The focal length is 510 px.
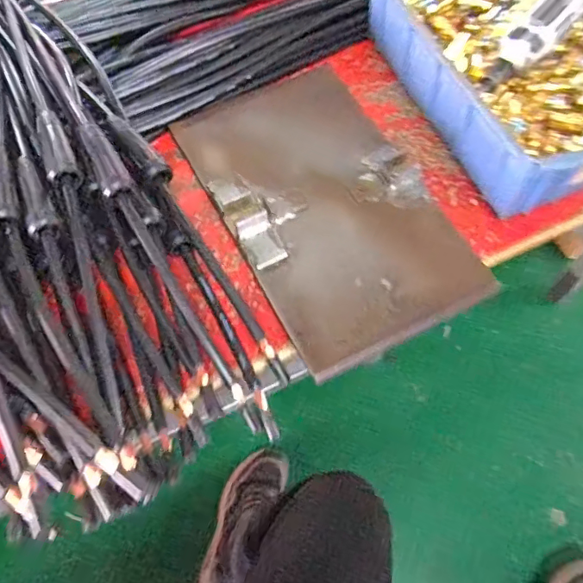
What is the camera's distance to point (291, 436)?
3.736ft

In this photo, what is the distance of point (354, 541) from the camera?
1.891 feet

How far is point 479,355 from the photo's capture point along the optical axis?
1.158m

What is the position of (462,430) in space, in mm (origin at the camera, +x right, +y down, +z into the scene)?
(373, 303, 1106)

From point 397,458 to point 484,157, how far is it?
836 mm

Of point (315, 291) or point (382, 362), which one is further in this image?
point (382, 362)

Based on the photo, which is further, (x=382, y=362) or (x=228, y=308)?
(x=382, y=362)

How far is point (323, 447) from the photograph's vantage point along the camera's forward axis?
1.139 m

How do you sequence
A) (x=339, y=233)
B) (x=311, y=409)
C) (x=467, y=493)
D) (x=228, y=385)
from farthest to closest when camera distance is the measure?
1. (x=311, y=409)
2. (x=467, y=493)
3. (x=339, y=233)
4. (x=228, y=385)

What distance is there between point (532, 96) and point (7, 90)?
475mm

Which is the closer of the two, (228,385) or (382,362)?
(228,385)

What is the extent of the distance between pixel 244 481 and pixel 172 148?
70.2 centimetres

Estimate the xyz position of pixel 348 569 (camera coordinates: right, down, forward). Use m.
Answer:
(0.064, 0.309, 0.563)

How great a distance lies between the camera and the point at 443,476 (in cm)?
108.0

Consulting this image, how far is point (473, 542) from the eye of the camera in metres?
0.997

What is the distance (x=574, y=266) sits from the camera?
111.4 centimetres

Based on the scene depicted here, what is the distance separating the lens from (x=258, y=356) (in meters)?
0.408

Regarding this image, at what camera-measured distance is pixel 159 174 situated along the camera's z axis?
1.397 ft

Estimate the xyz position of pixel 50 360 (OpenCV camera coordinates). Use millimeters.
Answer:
(-175, 50, 369)

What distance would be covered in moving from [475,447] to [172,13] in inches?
38.65

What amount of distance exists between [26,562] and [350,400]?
2.396ft

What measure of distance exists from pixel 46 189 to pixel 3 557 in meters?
0.902

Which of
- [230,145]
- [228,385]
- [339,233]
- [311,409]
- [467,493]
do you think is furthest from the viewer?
[311,409]
